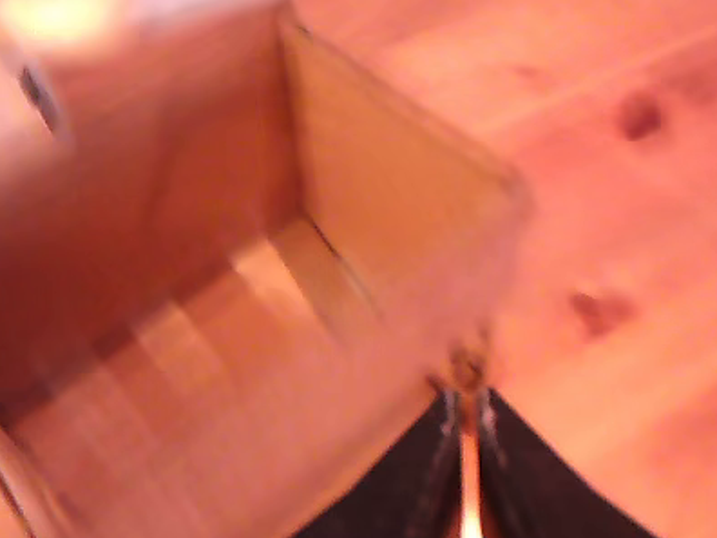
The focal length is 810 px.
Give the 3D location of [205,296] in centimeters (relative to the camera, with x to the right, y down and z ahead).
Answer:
(-7.2, 1.3, 39.8)

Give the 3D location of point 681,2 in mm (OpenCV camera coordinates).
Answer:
(222, -183, 540)

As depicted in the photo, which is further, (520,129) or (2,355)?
(520,129)

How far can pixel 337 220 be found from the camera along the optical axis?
0.38 meters

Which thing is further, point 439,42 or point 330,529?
point 439,42

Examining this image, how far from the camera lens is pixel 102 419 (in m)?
0.36

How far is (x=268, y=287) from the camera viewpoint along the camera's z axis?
39.8cm

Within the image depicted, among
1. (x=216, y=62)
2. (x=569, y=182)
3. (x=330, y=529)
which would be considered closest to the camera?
(x=330, y=529)

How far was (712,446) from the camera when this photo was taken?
0.35 m

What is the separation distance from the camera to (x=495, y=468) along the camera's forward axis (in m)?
0.10

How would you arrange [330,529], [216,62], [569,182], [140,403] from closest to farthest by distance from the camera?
[330,529] → [216,62] → [140,403] → [569,182]

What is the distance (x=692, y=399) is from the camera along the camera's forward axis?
14.43 inches

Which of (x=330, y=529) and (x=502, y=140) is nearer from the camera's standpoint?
(x=330, y=529)

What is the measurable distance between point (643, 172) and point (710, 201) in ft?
0.13

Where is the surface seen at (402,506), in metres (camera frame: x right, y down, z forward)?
(0.005, 0.026, 0.091)

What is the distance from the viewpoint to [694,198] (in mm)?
437

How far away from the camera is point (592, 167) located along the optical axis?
45.2 centimetres

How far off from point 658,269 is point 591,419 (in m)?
0.10

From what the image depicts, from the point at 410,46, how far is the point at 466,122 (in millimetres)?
77

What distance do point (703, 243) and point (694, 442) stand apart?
0.12 metres

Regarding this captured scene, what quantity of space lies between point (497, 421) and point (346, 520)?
3.4 centimetres

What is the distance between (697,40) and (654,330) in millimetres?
235

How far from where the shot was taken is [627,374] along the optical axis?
0.38m
